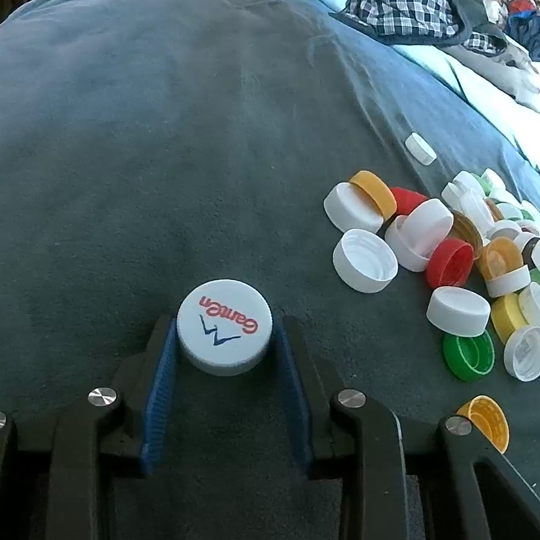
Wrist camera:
Measured across, the white cap located at (223,324) comes to 29 mm.
A straight line from the grey bedcover located at (154,131) to the red cap located at (450,264) would be 164 mm long.
The image puts the red cap located at (450,264) at a depth of 158 mm.
